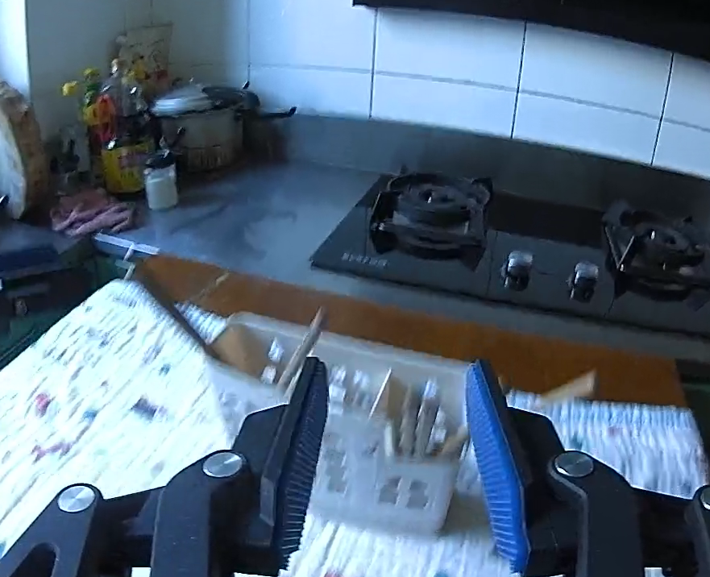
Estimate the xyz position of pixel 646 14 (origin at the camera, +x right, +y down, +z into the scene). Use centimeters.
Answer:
(56.3, -52.6, 73.4)

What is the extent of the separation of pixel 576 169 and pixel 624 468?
74.6 cm

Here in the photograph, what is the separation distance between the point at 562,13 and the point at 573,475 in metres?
0.981

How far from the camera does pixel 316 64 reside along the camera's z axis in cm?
108.0

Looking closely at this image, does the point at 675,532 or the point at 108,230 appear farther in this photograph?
the point at 108,230

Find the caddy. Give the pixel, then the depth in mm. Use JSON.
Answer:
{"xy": [378, 478], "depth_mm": 334}

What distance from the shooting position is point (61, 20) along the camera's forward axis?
2.849 feet

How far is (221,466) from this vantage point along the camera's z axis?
0.082 metres

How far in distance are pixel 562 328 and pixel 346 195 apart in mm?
534

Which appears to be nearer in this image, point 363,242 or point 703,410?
point 703,410

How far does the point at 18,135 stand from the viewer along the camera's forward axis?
727mm

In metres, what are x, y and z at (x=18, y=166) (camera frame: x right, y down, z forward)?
(-0.634, -0.211, 0.753)

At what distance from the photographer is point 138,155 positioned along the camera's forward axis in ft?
3.036

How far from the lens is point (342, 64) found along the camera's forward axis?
3.475 feet

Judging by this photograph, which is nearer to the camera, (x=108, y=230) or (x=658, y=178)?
(x=108, y=230)

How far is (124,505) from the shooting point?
0.249ft

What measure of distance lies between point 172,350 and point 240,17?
35.41 inches

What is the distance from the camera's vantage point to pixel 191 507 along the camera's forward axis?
0.072 m
